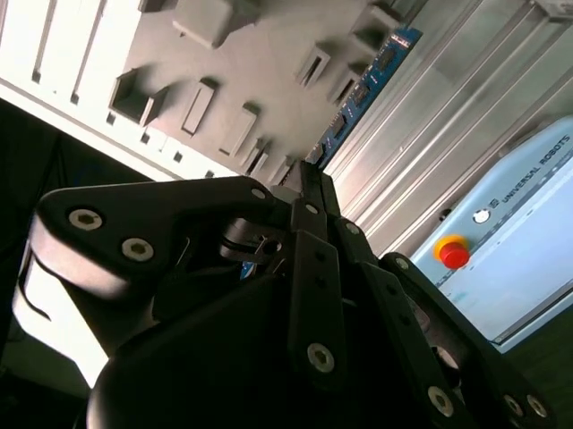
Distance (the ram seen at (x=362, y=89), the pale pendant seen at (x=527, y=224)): 332 mm
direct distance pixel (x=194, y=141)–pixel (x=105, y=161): 1049 mm
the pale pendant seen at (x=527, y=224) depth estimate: 384 mm
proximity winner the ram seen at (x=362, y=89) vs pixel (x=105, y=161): the ram seen at (x=362, y=89)
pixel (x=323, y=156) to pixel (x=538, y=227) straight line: 345 mm
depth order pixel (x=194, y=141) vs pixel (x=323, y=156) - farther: pixel (x=194, y=141)
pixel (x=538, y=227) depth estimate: 388 mm
